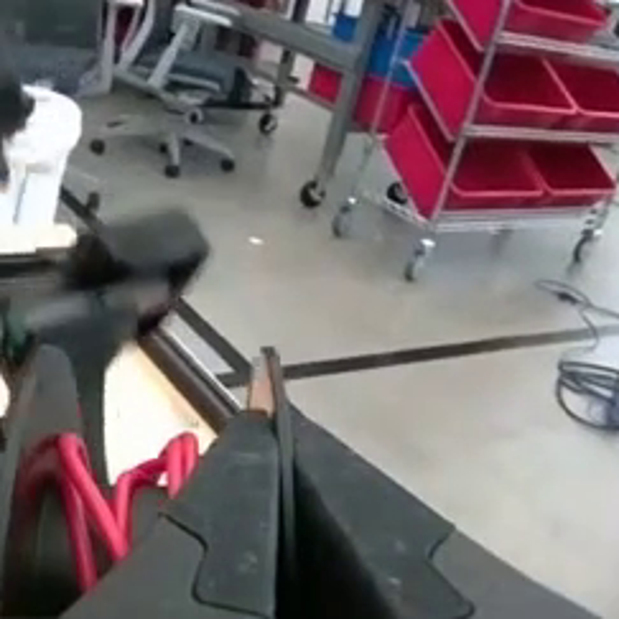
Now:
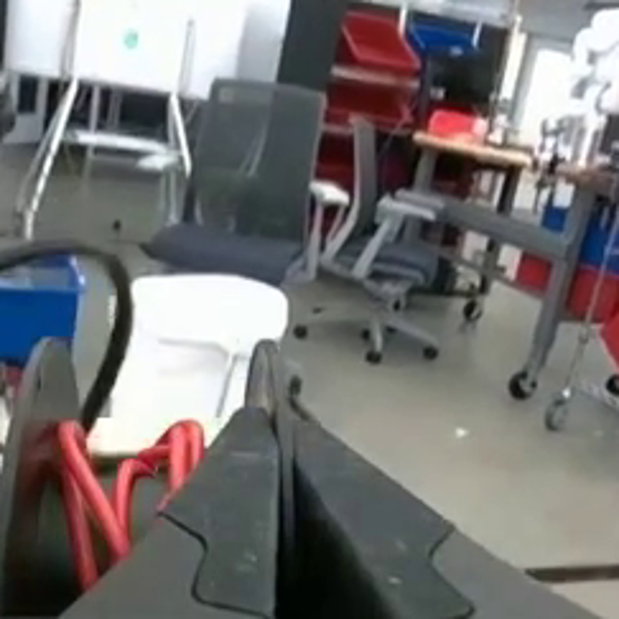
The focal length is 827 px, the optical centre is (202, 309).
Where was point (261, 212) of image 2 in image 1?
[51, 17]
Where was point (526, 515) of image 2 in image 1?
[313, 314]
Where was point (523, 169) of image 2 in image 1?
out of view
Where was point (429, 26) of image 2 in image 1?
out of view
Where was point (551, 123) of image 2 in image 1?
out of view
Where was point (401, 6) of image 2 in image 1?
out of view
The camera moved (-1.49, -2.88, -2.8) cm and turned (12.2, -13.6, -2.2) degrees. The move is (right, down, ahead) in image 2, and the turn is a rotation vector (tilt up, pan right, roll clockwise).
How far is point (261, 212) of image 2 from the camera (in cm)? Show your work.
Same point in image 1: (51, 17)
Lens distortion: small
With the camera's turn undone = (51, 17) rotated by (-12.2, 13.6, 2.2) degrees = (260, 205)
Parallax in y = 205 − 212 = -7 px, too small to triangulate
Depth ≈ 318.4 cm
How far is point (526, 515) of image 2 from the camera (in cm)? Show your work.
Same point in image 1: (313, 314)
Lens distortion: small
With the camera's turn undone = (313, 314) rotated by (-12.2, 13.6, 2.2) degrees = (526, 509)
Parallax in y = 509 − 515 = -6 px, too small to triangulate
Depth ≈ 252.9 cm
